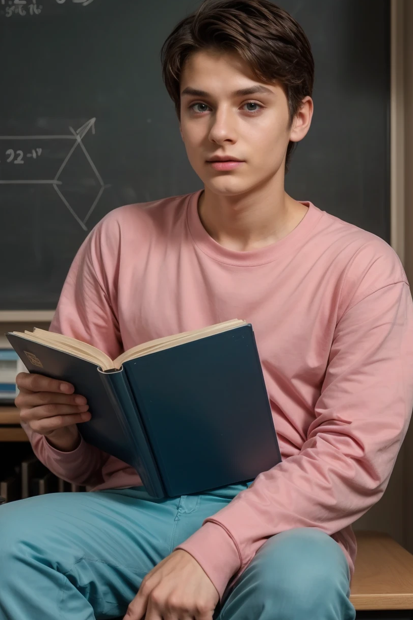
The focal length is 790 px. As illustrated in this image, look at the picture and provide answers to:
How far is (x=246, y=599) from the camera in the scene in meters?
1.02

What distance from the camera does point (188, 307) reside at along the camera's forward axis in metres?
1.38

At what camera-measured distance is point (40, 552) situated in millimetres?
1067

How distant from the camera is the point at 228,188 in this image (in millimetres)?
1314

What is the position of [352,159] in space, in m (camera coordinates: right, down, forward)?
(0.38, -0.39, 2.03)

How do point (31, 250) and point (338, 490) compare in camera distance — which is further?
point (31, 250)

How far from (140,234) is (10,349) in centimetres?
74

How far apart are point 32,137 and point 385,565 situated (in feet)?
4.42

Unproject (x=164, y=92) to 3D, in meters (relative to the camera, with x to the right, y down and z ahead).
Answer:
(-0.11, -0.57, 2.05)

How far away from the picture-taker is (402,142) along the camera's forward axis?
6.66 feet

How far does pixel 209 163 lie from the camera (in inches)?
52.0

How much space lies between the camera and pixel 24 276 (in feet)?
6.81

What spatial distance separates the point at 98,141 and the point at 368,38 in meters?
0.74

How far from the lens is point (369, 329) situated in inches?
49.3

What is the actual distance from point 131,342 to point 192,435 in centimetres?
32

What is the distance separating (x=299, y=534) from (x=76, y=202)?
1.23 m

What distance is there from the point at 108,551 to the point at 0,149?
1.25 meters

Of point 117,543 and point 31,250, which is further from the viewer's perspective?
point 31,250

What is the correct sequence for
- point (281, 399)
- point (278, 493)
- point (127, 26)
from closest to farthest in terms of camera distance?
1. point (278, 493)
2. point (281, 399)
3. point (127, 26)

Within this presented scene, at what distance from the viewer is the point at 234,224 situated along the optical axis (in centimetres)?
142

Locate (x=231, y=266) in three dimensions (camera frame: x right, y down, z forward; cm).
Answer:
(4, -8, 138)

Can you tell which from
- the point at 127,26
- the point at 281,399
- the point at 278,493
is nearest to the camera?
the point at 278,493

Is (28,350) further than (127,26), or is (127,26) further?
(127,26)
